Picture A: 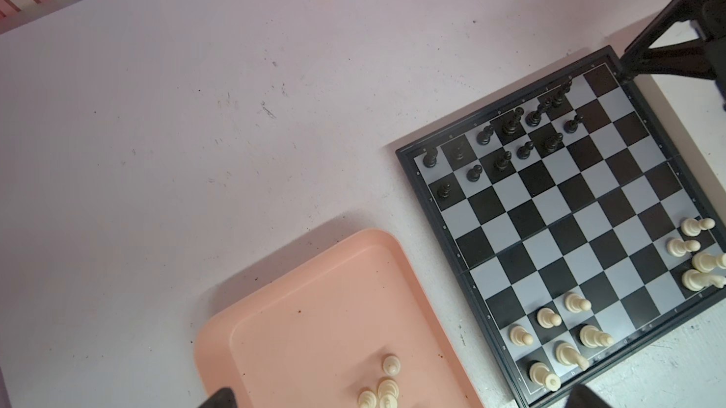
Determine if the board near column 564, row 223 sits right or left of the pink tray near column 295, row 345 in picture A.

Right.

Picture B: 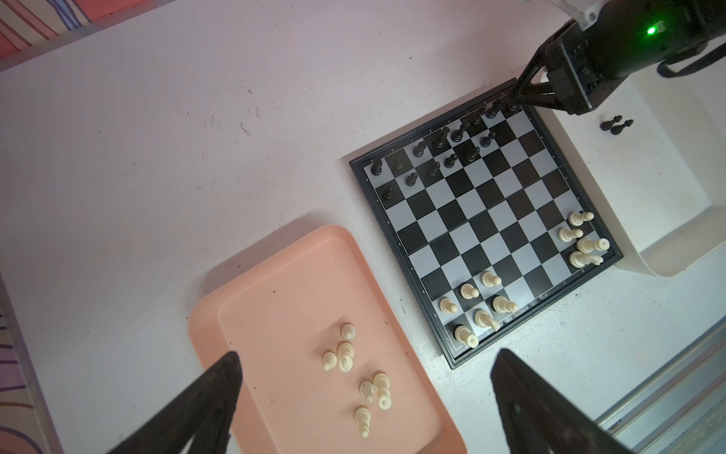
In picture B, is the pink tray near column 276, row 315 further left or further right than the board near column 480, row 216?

Left.

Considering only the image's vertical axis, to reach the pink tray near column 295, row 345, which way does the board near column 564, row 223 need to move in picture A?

Down.

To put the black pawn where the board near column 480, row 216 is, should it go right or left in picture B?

Left.

